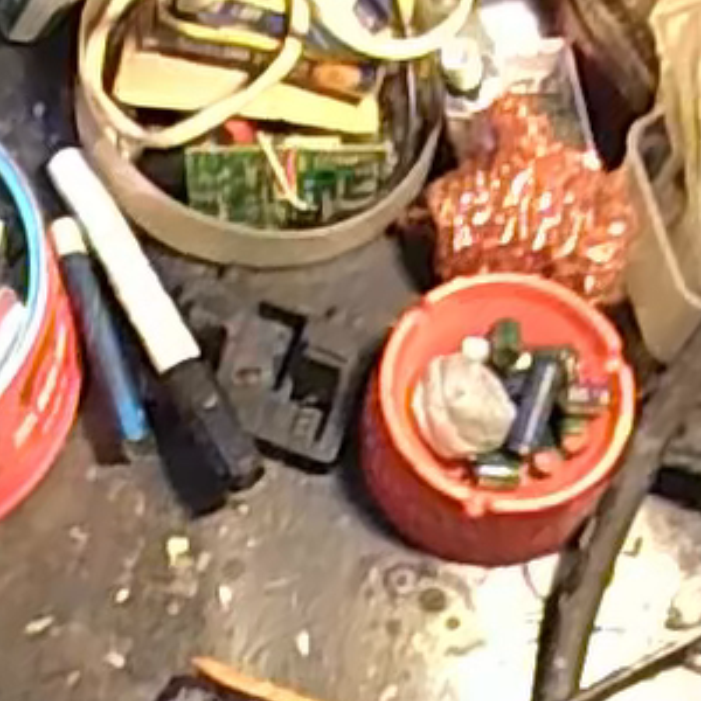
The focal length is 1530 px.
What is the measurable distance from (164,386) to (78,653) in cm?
8.7

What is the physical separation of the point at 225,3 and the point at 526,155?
11.4cm

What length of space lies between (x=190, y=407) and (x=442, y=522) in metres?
0.09

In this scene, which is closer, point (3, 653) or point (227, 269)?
point (3, 653)

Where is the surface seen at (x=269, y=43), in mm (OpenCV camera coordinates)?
(-27, -104, 511)

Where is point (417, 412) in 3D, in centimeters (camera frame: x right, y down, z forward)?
(2.1, 1.9, 47.3)

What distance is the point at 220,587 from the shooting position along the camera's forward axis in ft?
1.60

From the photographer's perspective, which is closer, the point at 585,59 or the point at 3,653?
the point at 3,653

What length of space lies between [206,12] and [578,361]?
0.17 metres

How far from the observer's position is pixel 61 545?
1.619ft

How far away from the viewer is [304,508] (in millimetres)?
504

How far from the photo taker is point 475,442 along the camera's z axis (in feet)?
1.56

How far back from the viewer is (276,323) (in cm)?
52.2

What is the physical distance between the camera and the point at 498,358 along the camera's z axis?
49.3 cm

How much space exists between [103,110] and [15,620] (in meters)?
0.17

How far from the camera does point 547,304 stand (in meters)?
0.49

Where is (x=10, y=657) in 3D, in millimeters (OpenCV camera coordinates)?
(-105, 95, 479)

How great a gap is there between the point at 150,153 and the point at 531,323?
13.9 centimetres

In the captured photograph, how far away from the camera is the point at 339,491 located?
0.51 metres

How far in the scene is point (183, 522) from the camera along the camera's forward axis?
0.50m
